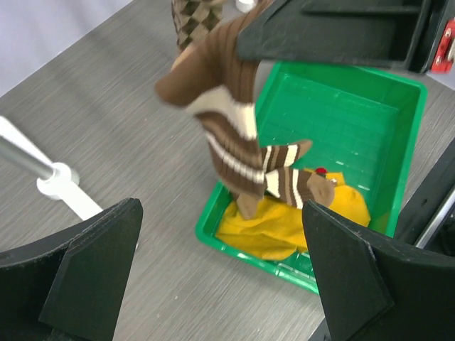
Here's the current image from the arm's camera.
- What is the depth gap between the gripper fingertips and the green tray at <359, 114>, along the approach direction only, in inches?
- It's 12.5 in.
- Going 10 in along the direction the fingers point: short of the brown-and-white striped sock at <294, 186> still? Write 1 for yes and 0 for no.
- 0
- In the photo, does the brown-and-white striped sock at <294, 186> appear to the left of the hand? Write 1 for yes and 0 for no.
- 0
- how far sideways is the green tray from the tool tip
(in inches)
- Estimate: 9.5 in to the right.
